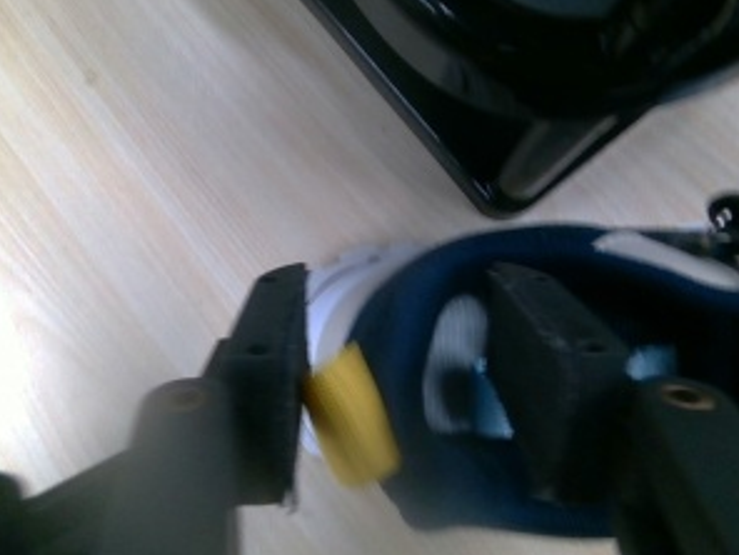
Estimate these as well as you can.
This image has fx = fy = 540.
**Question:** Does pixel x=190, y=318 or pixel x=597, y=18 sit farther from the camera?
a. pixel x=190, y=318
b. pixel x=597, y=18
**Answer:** a. pixel x=190, y=318

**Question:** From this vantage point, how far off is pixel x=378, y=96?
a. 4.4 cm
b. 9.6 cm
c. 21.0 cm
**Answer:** c. 21.0 cm

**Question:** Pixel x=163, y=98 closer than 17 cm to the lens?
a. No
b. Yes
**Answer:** a. No

